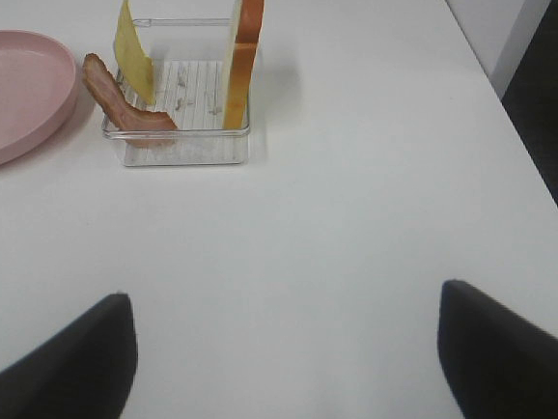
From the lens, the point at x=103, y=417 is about 10.1 centimeters away.
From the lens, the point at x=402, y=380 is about 34.8 centimeters away.
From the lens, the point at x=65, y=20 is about 61.9 centimeters away.
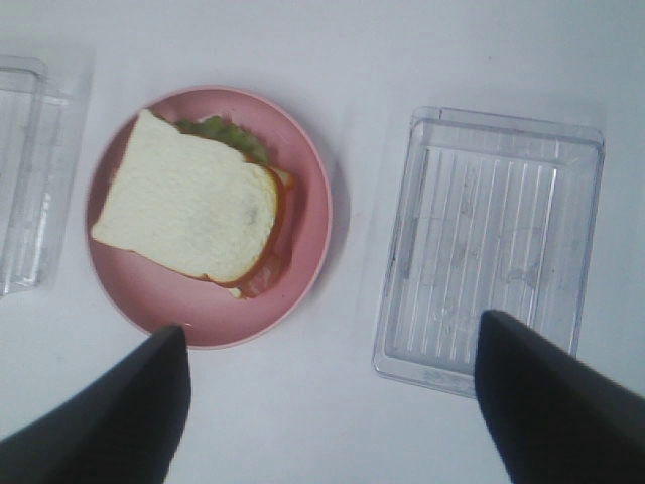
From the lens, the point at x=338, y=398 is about 40.5 centimeters away.
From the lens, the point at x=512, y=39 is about 40.9 centimeters away.
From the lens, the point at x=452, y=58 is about 41.4 centimeters away.
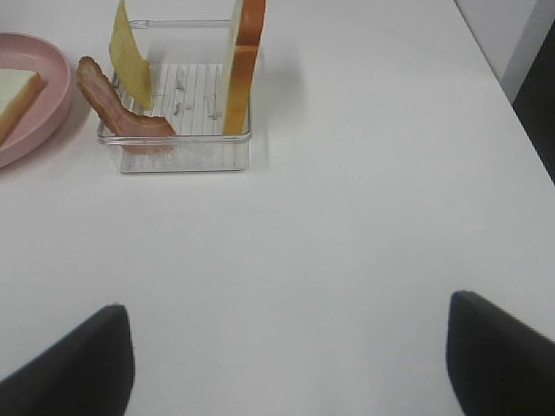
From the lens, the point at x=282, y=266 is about 40.8 centimeters away.
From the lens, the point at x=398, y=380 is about 35.0 centimeters away.
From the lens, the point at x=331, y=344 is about 36.7 centimeters away.
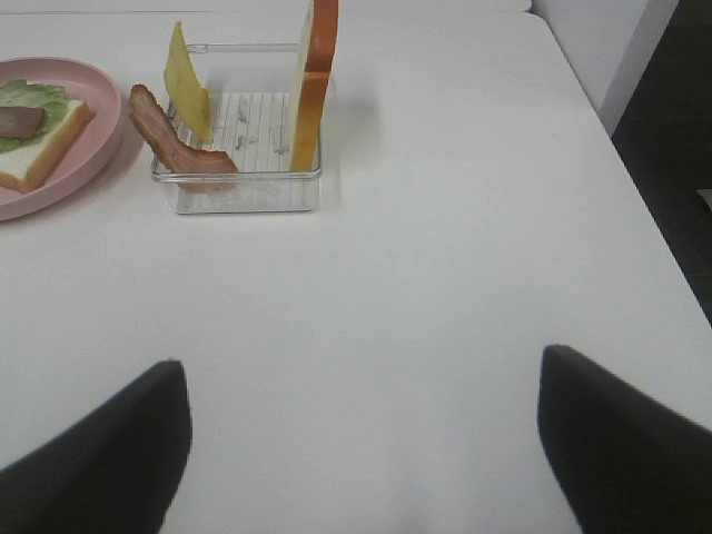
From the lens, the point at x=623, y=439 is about 8.8 centimeters away.
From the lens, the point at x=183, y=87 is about 50.6 centimeters away.
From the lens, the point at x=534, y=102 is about 58.0 centimeters away.
